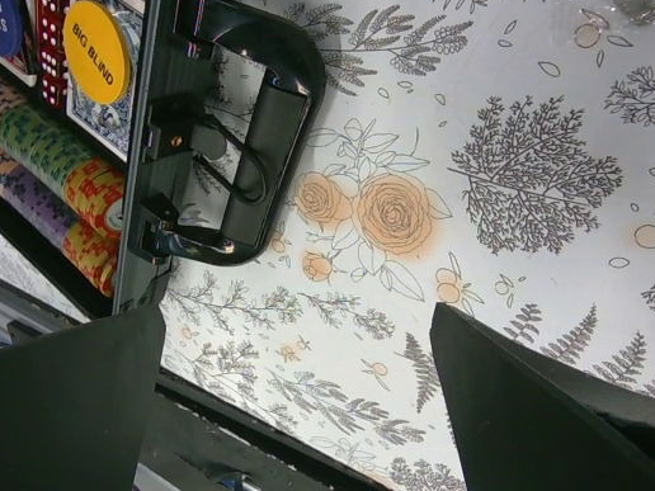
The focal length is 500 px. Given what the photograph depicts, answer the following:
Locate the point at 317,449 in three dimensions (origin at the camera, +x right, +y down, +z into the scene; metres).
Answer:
(-0.007, 0.137, 0.329)

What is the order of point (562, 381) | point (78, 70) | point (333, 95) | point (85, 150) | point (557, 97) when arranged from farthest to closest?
point (85, 150), point (78, 70), point (333, 95), point (557, 97), point (562, 381)

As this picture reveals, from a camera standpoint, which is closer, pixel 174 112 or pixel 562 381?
pixel 562 381

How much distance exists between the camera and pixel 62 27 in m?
0.268

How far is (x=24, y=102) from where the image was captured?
0.308 meters

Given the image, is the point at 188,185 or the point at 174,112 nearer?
the point at 174,112

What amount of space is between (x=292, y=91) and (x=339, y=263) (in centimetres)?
9.0

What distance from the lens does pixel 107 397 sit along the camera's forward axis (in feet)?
0.335

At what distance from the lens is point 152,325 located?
0.447 feet

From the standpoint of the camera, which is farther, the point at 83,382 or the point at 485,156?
the point at 485,156

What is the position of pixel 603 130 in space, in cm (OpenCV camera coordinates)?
(9.4, -3.9, 17.5)

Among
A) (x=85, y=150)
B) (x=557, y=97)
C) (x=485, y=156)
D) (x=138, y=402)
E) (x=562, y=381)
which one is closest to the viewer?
(x=562, y=381)

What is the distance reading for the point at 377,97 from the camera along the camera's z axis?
21.4 centimetres

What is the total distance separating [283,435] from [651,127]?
0.283 meters

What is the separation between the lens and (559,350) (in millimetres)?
213

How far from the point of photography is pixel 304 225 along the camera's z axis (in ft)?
0.858

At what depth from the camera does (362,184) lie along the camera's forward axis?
0.768ft

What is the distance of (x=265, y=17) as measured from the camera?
198 mm

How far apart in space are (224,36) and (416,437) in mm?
225

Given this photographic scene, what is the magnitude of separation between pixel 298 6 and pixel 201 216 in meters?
0.137

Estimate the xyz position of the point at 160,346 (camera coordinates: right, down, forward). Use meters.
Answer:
(-0.049, 0.030, 0.144)

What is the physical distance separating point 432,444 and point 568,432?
0.214 meters

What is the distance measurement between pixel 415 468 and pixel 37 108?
32.1cm
